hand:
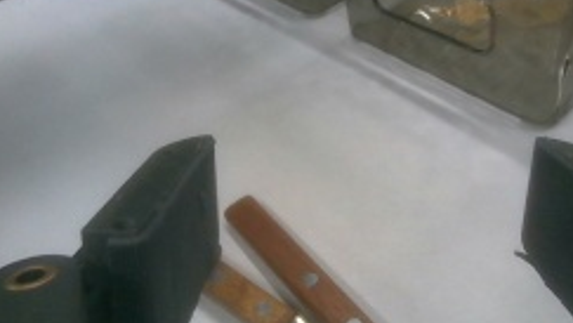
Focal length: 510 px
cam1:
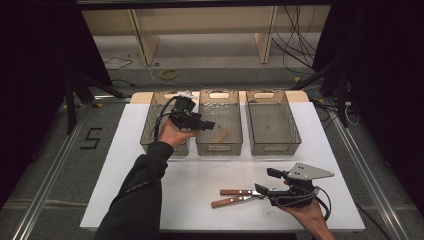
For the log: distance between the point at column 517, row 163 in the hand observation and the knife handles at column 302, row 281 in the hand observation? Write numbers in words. Twelve centimetres
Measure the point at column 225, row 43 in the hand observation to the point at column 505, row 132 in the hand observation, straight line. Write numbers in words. Twenty-one centimetres
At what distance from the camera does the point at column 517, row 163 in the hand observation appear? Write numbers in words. Twenty-three centimetres
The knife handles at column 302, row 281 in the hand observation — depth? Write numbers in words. Twenty centimetres
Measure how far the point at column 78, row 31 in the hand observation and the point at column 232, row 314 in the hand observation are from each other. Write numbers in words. Thirty-two centimetres
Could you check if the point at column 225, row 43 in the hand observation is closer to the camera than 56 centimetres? Yes
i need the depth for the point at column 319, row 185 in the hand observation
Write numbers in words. Twenty-five centimetres
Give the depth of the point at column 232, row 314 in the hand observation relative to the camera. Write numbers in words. Twenty centimetres
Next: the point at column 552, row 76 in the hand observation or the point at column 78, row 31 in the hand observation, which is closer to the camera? The point at column 552, row 76 in the hand observation
